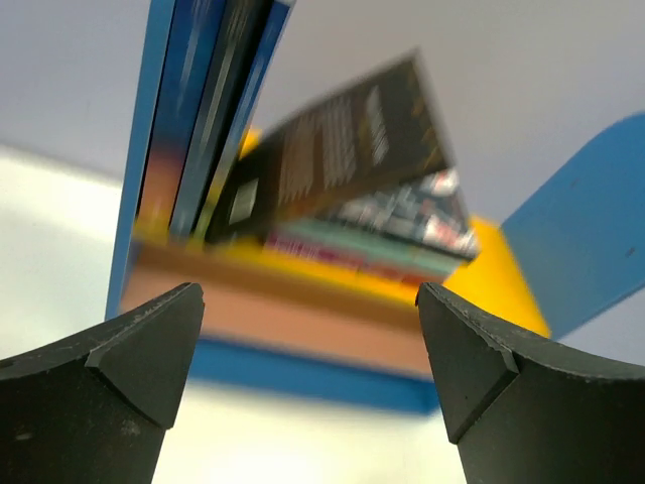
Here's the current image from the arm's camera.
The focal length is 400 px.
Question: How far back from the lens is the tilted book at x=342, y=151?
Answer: It's roughly 32.9cm from the lens.

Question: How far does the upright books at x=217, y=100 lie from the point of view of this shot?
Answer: About 24.0cm.

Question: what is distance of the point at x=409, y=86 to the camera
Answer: Roughly 33.2cm.

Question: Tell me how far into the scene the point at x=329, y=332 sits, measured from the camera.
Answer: Roughly 51.2cm.

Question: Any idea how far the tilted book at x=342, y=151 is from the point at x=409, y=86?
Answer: About 8.1cm, straight-line.

